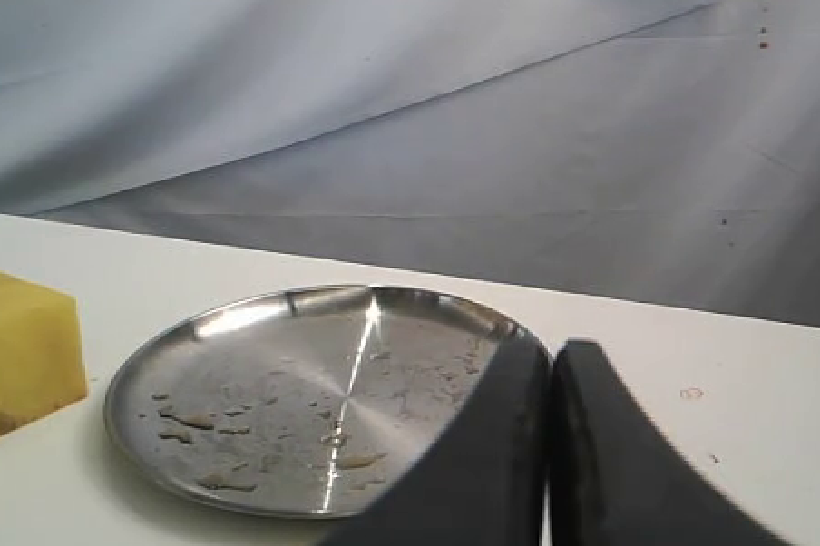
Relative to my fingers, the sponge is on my left.
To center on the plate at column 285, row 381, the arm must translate left.
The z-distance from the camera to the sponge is 44.8 cm.
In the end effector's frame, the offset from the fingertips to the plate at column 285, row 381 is 14.1 cm left, 20.2 cm down and 34.5 cm forward.
